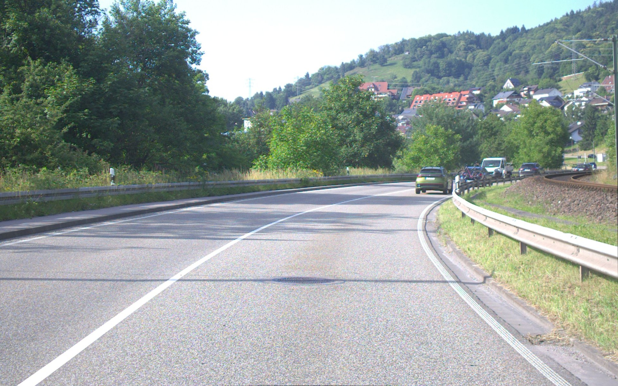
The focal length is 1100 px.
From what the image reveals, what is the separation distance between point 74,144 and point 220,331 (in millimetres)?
29693

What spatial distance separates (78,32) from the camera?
4346 cm

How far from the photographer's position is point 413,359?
9.10 m

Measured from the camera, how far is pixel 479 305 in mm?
12782

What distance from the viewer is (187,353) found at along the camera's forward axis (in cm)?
925

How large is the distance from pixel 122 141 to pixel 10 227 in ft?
65.8

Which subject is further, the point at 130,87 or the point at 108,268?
the point at 130,87

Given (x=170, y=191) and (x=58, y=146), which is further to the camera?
(x=170, y=191)

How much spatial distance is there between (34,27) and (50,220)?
18103 millimetres

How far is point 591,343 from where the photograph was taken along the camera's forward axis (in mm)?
9569

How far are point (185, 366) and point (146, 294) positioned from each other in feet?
14.8

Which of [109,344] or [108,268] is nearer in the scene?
[109,344]

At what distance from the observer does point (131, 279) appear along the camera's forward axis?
14836mm

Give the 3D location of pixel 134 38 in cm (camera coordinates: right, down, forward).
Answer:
(-768, -666, 4905)

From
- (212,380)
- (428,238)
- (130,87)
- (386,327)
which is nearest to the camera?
(212,380)

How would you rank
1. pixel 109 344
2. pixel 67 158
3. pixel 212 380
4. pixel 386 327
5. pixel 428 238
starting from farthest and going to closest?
pixel 67 158, pixel 428 238, pixel 386 327, pixel 109 344, pixel 212 380

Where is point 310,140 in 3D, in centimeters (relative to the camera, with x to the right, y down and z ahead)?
(24, -321, 7284)

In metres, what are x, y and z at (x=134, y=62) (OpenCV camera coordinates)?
(-6.88, -5.00, 43.84)

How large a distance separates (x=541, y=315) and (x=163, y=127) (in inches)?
1455

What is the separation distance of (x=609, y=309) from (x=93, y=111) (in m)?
34.0

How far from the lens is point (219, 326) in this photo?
1069 centimetres

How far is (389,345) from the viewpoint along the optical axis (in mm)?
9698

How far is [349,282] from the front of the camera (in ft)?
48.5
